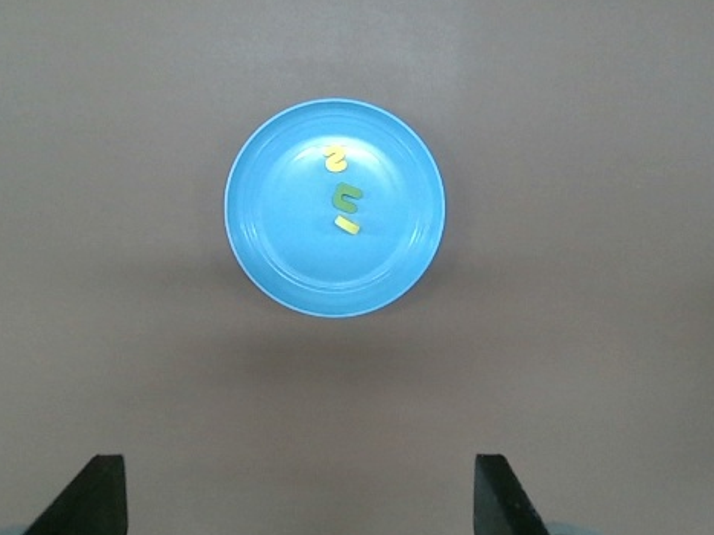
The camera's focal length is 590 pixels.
[request] Q: in the gripper frame, how should the end effector translate to align with the blue plate seen at [332, 187]?
A) 0.3 centimetres to the right; 8.0 centimetres up
B) 0.3 centimetres to the right; 8.0 centimetres down
[reply] A)
[request] If I'm looking through this camera, how far away is the blue plate seen at [332, 187]?
A) 27.7 centimetres
B) 54.3 centimetres
C) 38.8 centimetres
D) 19.8 centimetres
[reply] B)
